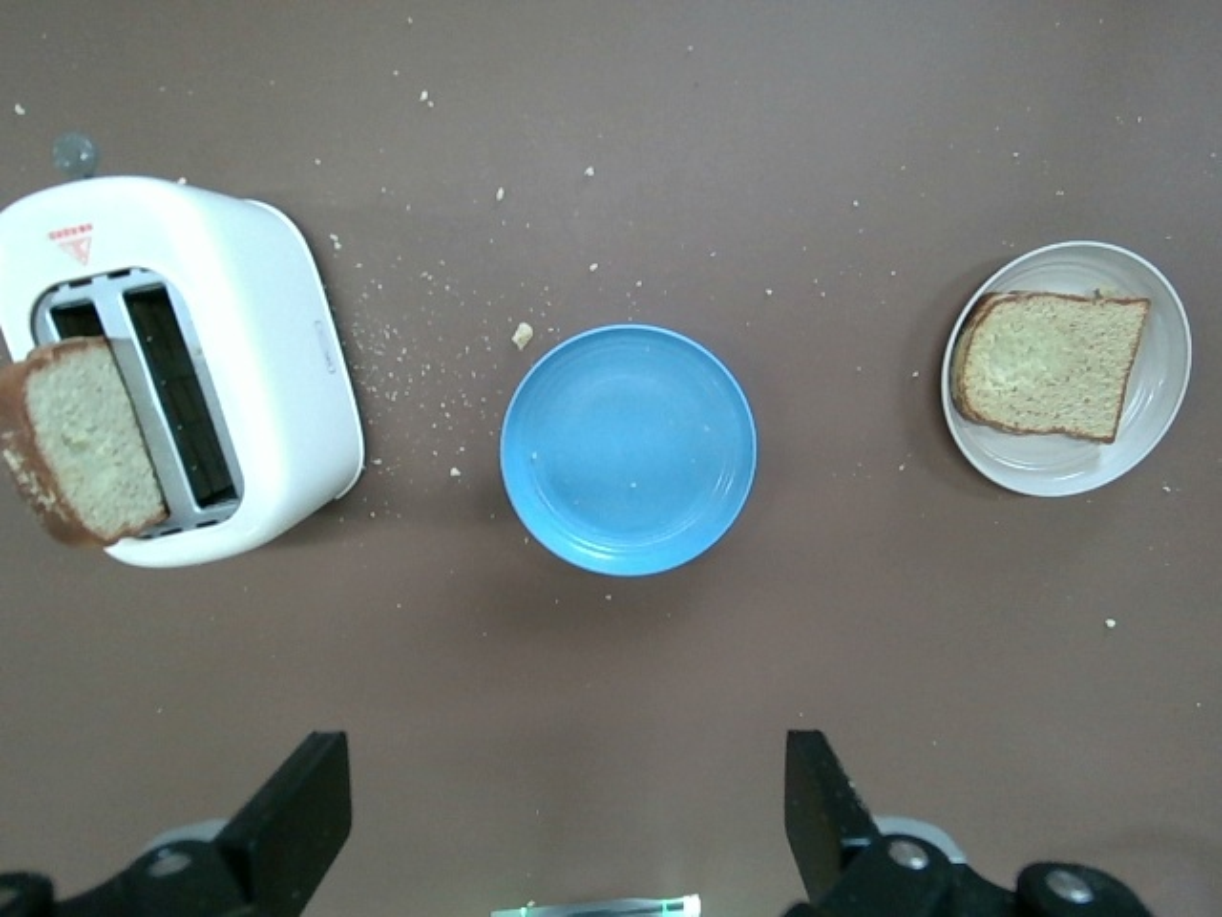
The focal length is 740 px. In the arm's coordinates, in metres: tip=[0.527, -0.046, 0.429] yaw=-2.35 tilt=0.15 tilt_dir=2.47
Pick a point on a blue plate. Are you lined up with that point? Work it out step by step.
Blue plate: at (631, 428)
Spot straight below the gripper: (595, 415)
Offset right in the picture: about 0.028 m
Offset up in the picture: about -0.011 m
Picture right, in the arm's axes = (cos(yaw), sin(yaw)) = (cos(-2.35), sin(-2.35)) = (-0.703, -0.711)
Picture up, in the arm's axes = (-sin(yaw), cos(yaw)) = (0.711, -0.703)
Move = offset right * picture right + offset up * picture up = 0.028 * (-0.703, -0.711) + (-0.011) * (0.711, -0.703) = (-0.028, -0.012) m
New position = tip + move = (0.527, -0.046) + (-0.028, -0.012) = (0.499, -0.058) m
Length of the move = sqrt((-0.028)^2 + (-0.012)^2) = 0.030 m
Lined up (within 0.02 m)? 0.030 >= 0.02, so no
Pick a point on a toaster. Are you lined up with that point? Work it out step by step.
Toaster: at (201, 285)
Spot straight below the gripper: (595, 415)
Offset right in the picture: about -0.211 m
Offset up in the picture: about 0.105 m
Picture right, in the arm's axes = (cos(yaw), sin(yaw)) = (cos(-2.35), sin(-2.35)) = (-0.703, -0.711)
Picture up, in the arm's axes = (-sin(yaw), cos(yaw)) = (0.711, -0.703)
Move = offset right * picture right + offset up * picture up = -0.211 * (-0.703, -0.711) + 0.105 * (0.711, -0.703) = (0.223, 0.076) m
New position = tip + move = (0.527, -0.046) + (0.223, 0.076) = (0.750, 0.030) m
Length of the move = sqrt(0.223^2 + 0.076^2) = 0.236 m
Lined up (within 0.02 m)? 0.236 >= 0.02, so no
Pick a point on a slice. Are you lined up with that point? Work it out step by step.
Slice: at (73, 453)
Spot straight below the gripper: (595, 415)
Offset right in the picture: about -0.259 m
Offset up in the picture: about 0.024 m (measured parallel to the ground, though from here the point appears below the landing spot)
Picture right, in the arm's axes = (cos(yaw), sin(yaw)) = (cos(-2.35), sin(-2.35)) = (-0.703, -0.711)
Picture up, in the arm's axes = (-sin(yaw), cos(yaw)) = (0.711, -0.703)
Move = offset right * picture right + offset up * picture up = -0.259 * (-0.703, -0.711) + 0.024 * (0.711, -0.703) = (0.199, 0.167) m
New position = tip + move = (0.527, -0.046) + (0.199, 0.167) = (0.726, 0.121) m
Length of the move = sqrt(0.199^2 + 0.167^2) = 0.260 m
Lined up (within 0.02 m)? 0.260 >= 0.02, so no
